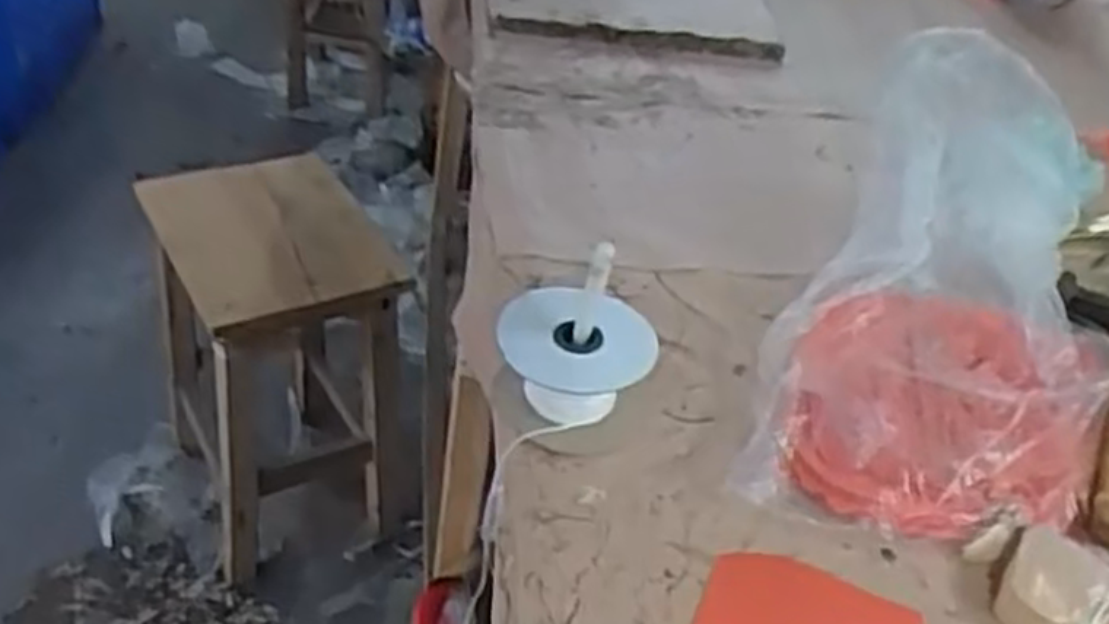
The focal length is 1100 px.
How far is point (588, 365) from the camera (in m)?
0.619
